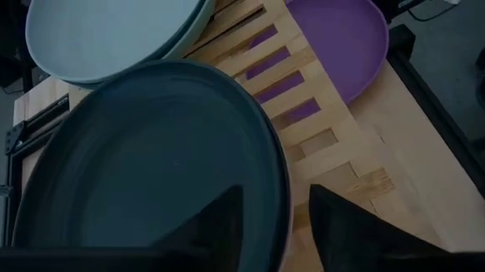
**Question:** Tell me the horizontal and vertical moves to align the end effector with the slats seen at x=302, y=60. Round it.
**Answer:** 0.03 m to the right, then 0.05 m up

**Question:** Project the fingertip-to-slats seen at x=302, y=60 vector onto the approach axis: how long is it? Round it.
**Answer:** 0.12 m

